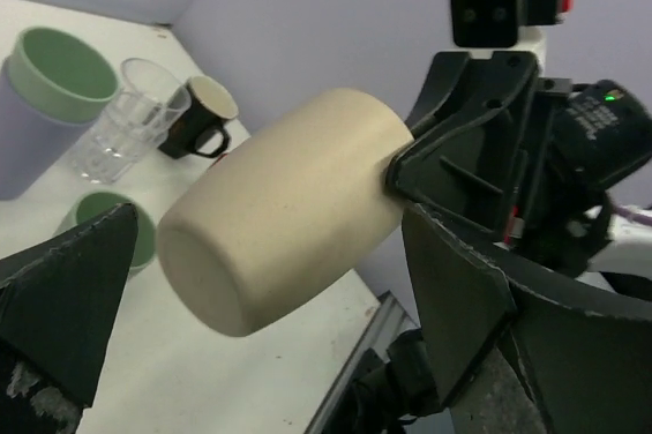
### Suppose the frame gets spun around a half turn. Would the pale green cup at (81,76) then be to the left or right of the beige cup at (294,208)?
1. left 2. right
2

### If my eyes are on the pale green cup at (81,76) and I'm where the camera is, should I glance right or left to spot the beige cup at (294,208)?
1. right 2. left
1

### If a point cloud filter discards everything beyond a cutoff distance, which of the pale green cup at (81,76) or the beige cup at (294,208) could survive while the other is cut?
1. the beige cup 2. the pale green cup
1

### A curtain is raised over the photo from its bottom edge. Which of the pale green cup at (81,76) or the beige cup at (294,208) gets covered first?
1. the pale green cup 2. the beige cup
2

